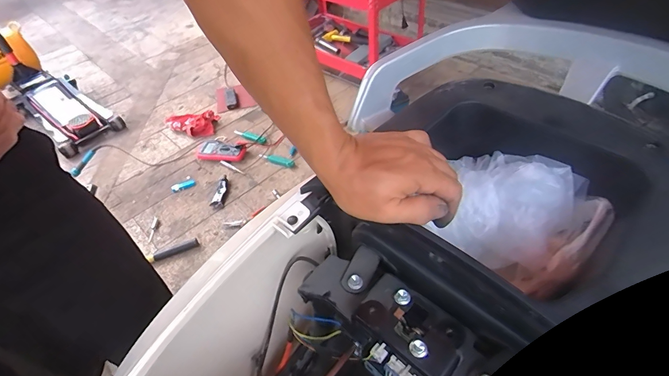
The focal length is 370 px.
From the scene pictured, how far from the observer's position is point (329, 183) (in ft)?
1.024

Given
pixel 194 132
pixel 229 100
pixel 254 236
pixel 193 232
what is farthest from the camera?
pixel 229 100

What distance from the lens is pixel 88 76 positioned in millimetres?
1867

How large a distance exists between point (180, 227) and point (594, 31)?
1144mm

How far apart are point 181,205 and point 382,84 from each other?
102.1 centimetres

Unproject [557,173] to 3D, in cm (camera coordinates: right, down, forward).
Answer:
(21.9, -1.4, 36.8)

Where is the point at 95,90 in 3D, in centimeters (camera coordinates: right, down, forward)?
(-113.9, -46.5, 178.5)

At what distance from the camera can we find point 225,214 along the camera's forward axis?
1.222m

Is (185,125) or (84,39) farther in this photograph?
(84,39)

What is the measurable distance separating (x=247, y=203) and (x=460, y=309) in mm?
1022

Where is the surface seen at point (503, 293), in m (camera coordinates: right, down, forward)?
(0.119, 0.074, 0.265)

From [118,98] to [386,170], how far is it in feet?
6.006

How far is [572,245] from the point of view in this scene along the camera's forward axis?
0.354m

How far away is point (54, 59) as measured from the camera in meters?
2.052

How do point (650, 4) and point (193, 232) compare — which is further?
point (193, 232)

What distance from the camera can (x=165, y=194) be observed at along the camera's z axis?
1310mm

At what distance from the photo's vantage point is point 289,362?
48.0 centimetres

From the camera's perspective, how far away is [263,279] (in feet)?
1.598

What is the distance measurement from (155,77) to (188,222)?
3.426 ft

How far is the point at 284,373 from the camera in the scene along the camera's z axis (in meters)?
0.475

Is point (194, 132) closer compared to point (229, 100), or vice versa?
point (194, 132)

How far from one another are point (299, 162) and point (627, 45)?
1.085 meters

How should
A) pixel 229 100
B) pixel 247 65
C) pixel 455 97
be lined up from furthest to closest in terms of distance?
pixel 229 100, pixel 455 97, pixel 247 65
